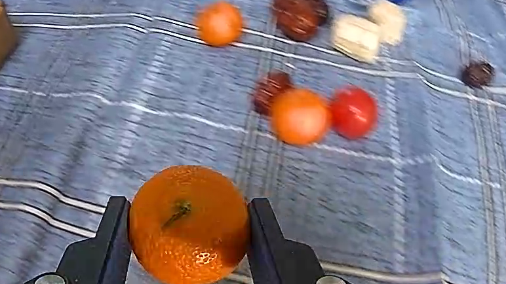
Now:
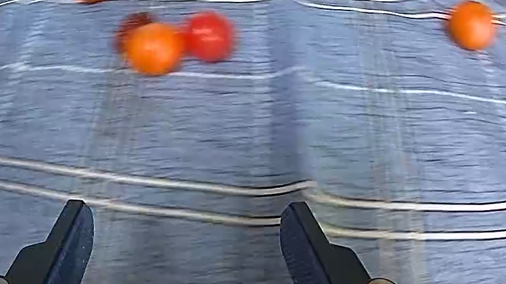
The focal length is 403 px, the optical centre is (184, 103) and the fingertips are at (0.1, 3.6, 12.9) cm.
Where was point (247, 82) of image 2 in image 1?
[384, 164]
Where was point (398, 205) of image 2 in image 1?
out of view
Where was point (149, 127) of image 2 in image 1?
[292, 200]
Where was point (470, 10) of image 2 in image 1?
out of view
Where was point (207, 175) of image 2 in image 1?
[350, 258]
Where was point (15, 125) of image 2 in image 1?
[137, 177]
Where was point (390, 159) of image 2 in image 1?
[499, 253]
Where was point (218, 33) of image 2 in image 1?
[367, 112]
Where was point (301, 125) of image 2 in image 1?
[433, 215]
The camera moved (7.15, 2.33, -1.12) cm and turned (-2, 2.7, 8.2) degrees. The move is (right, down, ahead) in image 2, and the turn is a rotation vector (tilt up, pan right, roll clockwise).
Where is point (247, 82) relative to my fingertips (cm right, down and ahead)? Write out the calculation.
In image 1: (384, 164)
Lens distortion: too large to triangulate
Depth by eye: about 22.5 cm
Right of the camera = (x - centre x) * depth / focal length = (247 - 184) * 22.5 / 403 = 3.5 cm
Down from the camera = (y - centre y) * depth / focal length = (82 - 103) * 22.5 / 403 = -1.2 cm
From the fingertips = (right, down, depth) - fingertips = (3.5, -1.2, 22.5) - (0.1, 3.6, 12.9) = (3.4, -4.8, 9.6) cm
Is that point where the fingertips would close? no
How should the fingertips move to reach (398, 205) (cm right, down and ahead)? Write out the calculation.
In image 1: out of view, so can't triangulate
Depth by eye: about 16.5 cm
Right of the camera: about 10.0 cm
Down from the camera: about 4.8 cm
From the fingertips = (right, down, depth) - fingertips = (10.0, 4.8, 16.5) - (0.1, 3.6, 12.9) = (9.9, 1.2, 3.6) cm
Is that point where the fingertips would close? no
